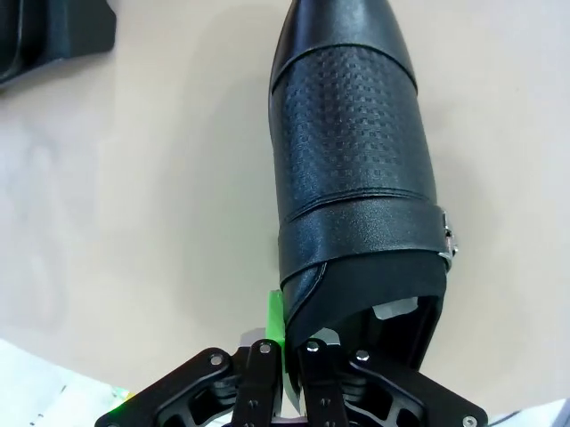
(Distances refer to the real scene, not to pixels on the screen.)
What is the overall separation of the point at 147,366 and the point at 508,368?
392 mm

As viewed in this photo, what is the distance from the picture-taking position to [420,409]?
0.244 feet

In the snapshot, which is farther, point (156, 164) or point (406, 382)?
point (156, 164)

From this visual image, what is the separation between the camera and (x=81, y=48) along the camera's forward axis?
20.2 cm

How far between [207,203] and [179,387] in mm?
192

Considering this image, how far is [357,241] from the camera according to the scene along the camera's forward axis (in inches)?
4.22

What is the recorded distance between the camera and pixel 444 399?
0.243 ft

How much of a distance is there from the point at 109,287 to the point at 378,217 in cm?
30.2

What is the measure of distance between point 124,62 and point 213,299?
0.233m

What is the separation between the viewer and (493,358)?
250mm

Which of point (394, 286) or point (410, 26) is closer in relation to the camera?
point (394, 286)

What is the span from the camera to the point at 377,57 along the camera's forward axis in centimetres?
11.8

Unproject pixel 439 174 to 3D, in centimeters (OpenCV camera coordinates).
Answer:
(11.7, -3.4, 22.5)

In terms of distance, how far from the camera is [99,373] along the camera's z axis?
34.5 cm

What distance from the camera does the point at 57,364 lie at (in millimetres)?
364

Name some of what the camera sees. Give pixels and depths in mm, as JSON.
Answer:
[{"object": "glossy black shoe", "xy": [352, 160], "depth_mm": 113}]

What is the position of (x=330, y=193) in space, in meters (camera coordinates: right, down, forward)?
(0.016, -0.009, 0.113)

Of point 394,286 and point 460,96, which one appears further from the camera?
point 460,96
